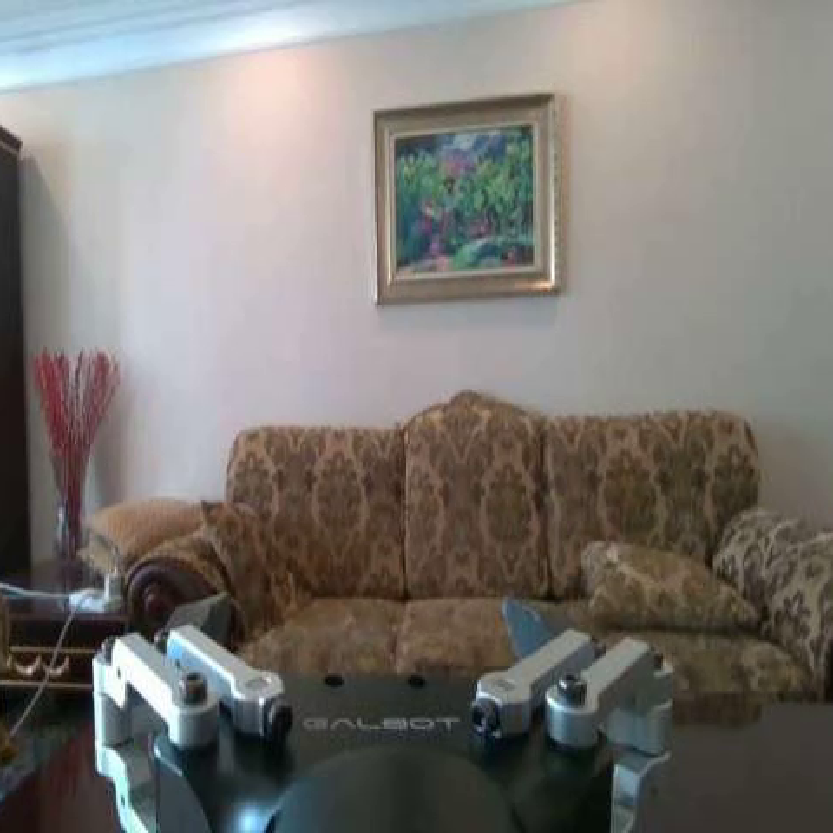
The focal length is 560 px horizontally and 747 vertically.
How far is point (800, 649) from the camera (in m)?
1.449
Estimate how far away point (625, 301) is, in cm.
235.7
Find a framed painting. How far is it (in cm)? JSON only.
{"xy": [467, 196], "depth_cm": 244.1}
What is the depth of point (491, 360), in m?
2.450
